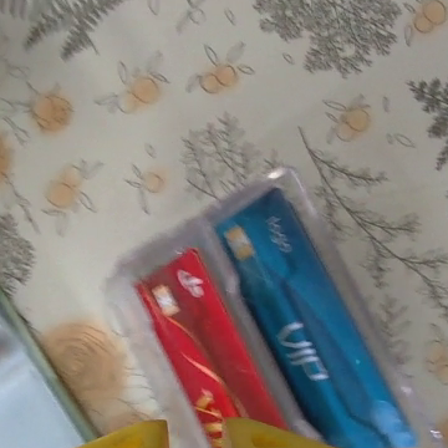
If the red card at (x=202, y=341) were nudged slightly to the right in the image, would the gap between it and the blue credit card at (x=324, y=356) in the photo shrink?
yes
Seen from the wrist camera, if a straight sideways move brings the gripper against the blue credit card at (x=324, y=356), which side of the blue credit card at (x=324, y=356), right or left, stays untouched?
right
